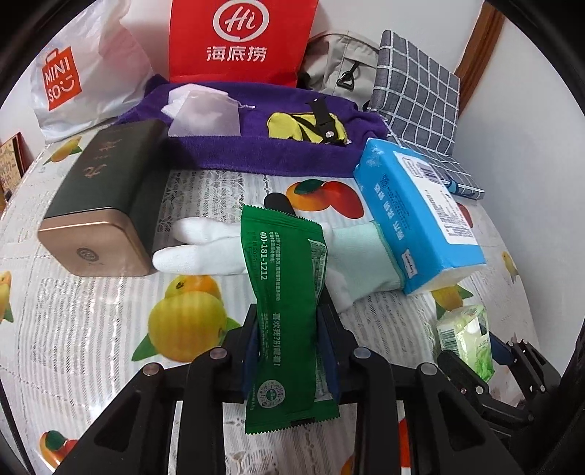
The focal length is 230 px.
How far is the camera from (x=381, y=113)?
1.019ft

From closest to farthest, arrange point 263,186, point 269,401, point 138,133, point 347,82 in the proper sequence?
point 269,401
point 138,133
point 263,186
point 347,82

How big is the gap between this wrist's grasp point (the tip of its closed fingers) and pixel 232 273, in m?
0.046

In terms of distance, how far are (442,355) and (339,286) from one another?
0.106m

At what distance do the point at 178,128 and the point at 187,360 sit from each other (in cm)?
23.5

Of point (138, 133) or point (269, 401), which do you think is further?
point (138, 133)

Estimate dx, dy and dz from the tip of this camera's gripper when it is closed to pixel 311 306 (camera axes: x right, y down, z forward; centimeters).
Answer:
(1.2, -0.7, -1.6)

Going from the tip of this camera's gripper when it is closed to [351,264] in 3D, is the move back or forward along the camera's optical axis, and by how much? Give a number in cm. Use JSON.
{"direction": "forward", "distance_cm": 5.4}

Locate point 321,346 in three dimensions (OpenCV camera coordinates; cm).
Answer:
(1.6, 4.5, 10.3)

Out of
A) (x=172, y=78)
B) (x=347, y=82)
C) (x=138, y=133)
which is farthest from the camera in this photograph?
(x=347, y=82)

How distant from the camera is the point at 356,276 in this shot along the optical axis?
0.179 meters

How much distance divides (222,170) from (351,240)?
0.486 ft

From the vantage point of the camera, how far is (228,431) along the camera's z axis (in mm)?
101

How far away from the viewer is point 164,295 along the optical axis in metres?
0.138

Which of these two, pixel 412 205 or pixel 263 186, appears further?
pixel 263 186

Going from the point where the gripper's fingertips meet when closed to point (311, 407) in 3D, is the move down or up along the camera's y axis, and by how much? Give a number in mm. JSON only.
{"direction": "down", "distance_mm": 51}

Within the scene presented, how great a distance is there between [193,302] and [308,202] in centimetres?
13.7

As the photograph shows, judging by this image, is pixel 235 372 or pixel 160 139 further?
pixel 160 139

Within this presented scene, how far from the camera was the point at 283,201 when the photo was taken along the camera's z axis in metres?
0.172

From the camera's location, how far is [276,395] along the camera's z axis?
10.0 centimetres

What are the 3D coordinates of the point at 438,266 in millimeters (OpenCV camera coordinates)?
(110, 10, 139)

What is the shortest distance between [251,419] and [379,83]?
0.444 meters

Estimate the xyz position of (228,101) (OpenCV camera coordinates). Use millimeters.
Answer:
(-82, -210, 248)

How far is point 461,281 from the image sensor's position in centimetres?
20.9

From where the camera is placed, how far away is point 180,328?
0.424ft

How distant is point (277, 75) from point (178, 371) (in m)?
0.417

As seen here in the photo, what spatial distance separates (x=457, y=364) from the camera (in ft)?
0.384
